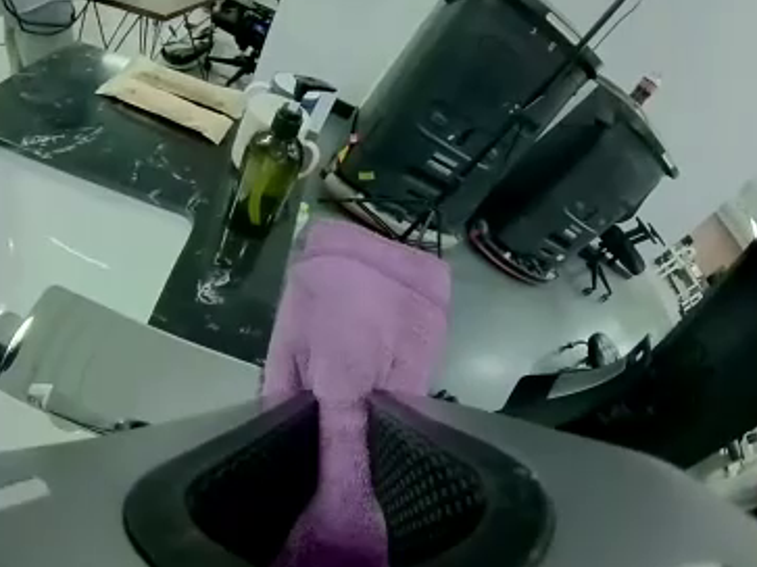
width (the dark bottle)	0.06m
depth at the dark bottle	0.29m
